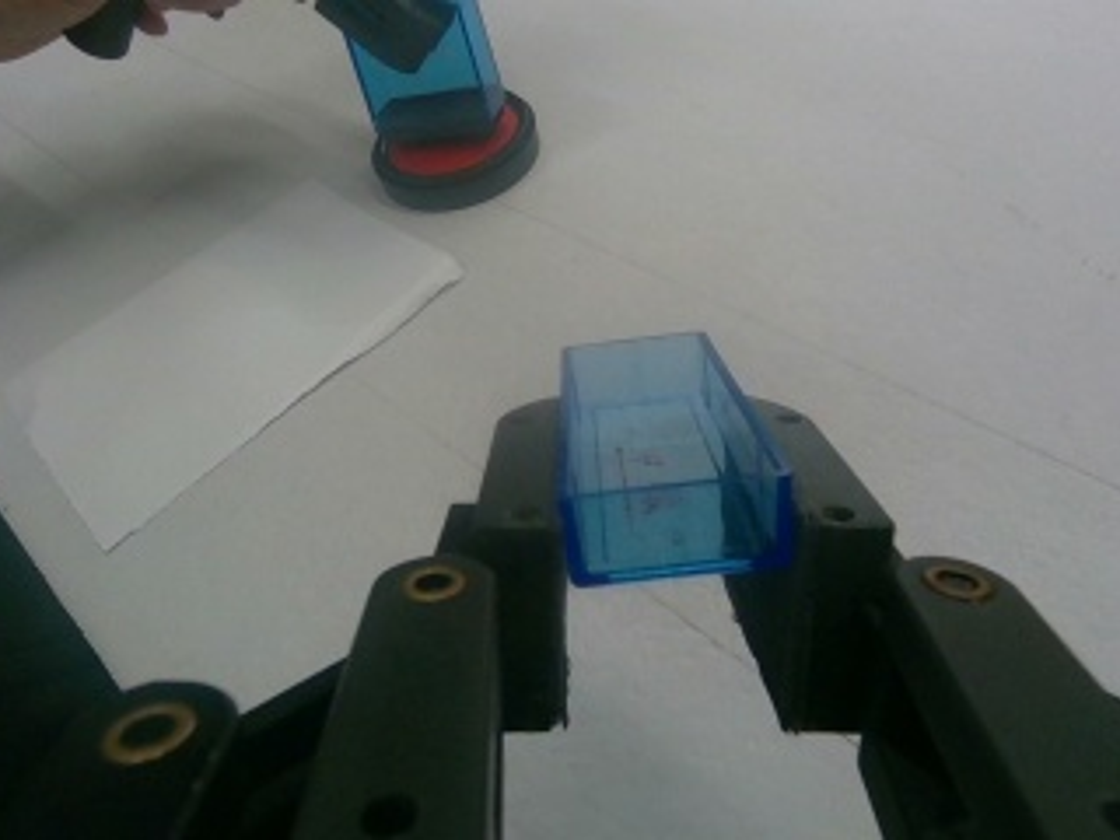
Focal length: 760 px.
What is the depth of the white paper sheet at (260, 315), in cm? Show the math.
True span ~ 14.6 cm
Edge pixels: (52, 472), (382, 224)
Apparent span = sqrt((382 - 52)**2 + (472 - 224)**2) = 413 px
Depth = focal length * true span / apparent span = 760 * 14.6 / 413 = 26.9 cm
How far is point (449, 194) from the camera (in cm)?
29.5
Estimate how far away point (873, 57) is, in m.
0.31
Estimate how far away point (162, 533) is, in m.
0.23
